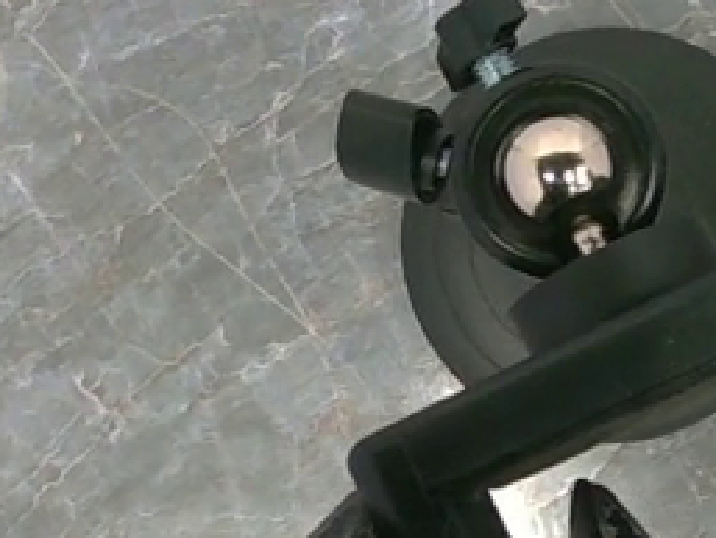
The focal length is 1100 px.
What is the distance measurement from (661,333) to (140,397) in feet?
0.806

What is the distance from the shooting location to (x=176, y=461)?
1.106ft

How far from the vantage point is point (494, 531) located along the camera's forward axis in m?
0.122

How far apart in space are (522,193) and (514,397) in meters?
0.028

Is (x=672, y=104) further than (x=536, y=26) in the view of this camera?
No

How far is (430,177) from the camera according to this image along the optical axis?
0.557 ft

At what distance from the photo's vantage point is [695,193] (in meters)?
0.285

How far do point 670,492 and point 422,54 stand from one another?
14.3 centimetres

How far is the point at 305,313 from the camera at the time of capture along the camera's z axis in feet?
1.073

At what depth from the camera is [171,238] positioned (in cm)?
33.9

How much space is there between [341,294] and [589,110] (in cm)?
19.3

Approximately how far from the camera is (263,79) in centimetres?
33.2

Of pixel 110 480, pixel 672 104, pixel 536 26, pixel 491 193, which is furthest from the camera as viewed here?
pixel 110 480

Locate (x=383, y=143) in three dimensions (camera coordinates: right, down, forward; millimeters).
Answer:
(4, -19, 168)

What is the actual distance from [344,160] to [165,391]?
182mm

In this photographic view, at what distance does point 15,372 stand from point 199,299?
0.214ft

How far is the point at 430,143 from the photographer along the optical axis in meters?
0.169

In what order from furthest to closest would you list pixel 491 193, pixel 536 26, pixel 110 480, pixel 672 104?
pixel 110 480 → pixel 536 26 → pixel 672 104 → pixel 491 193

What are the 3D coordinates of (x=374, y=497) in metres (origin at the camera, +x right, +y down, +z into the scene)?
(0.002, 0.026, 0.123)

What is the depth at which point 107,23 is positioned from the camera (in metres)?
0.346

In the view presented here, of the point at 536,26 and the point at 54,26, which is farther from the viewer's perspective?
the point at 54,26

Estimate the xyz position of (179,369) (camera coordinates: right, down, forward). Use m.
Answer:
(-0.053, 0.031, 0.338)

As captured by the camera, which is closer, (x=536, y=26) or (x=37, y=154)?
(x=536, y=26)
